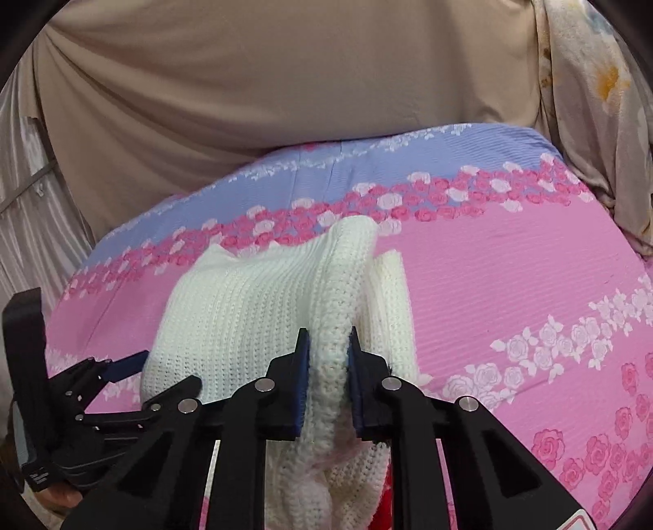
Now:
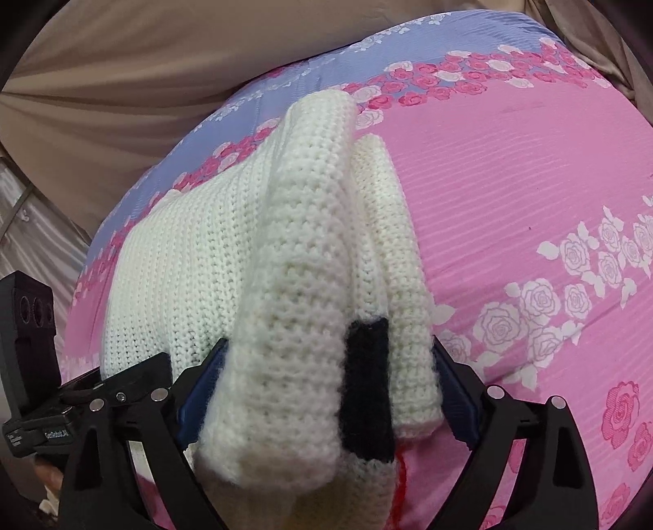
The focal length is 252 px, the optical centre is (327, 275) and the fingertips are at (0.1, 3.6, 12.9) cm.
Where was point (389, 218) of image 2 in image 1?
[401, 318]
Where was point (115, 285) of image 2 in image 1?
[168, 320]
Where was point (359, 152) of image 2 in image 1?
[385, 265]
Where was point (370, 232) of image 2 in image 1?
[383, 325]
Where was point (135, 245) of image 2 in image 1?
[192, 294]
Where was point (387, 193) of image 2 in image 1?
[400, 299]
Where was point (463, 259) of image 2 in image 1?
[441, 347]
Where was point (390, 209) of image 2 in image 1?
[400, 312]
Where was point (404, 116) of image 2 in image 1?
[417, 231]
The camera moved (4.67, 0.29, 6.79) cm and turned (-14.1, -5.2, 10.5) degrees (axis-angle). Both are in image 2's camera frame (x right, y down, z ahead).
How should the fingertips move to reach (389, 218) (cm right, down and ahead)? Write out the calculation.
In image 1: (401, 318)
Lens distortion: too large to triangulate
Estimated depth ≈ 12.1 cm
Right of the camera = (x - centre x) × depth / focal length = (389 - 327) × 12.1 / 252 = 3.0 cm
Down from the camera = (y - centre y) × depth / focal length = (218 - 275) × 12.1 / 252 = -2.7 cm
From the fingertips = (right, down, depth) - fingertips = (3.0, -2.7, 12.1) - (0.1, 3.6, 12.9) = (2.9, -6.3, -0.8) cm
Between the fingers? no
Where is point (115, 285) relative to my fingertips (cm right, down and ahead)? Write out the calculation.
In image 1: (168, 320)
Lens distortion: too large to triangulate
Estimated depth ≈ 14.3 cm
Right of the camera ≈ -16.5 cm
Down from the camera ≈ 0.8 cm
From the fingertips = (right, down, depth) - fingertips = (-16.5, 0.8, 14.3) - (0.1, 3.6, 12.9) = (-16.6, -2.8, 1.4) cm
Between the fingers? no
